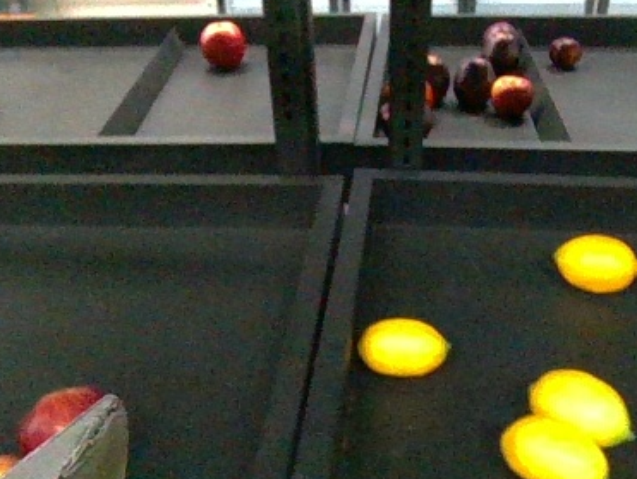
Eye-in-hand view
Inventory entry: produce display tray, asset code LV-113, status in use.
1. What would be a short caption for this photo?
Assorted fruit in dark display trays
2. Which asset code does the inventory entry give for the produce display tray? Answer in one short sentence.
The asset code is LV-113.
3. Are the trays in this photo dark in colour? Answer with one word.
Yes
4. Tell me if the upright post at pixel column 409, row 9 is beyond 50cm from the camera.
Yes
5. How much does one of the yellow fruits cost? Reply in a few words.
Can't tell from the photo
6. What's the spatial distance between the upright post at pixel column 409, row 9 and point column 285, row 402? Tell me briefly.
The upright post at pixel column 409, row 9 and point column 285, row 402 are 50.0cm apart.
